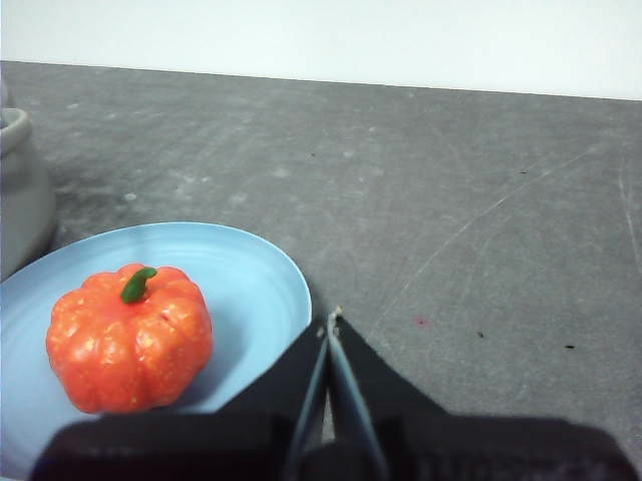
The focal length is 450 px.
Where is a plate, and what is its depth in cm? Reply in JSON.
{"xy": [255, 291], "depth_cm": 31.2}
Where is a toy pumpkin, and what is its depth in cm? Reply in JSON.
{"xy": [130, 335], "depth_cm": 21.0}
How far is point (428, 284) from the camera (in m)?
0.326
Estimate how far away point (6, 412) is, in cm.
23.5
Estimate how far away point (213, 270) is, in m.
0.330
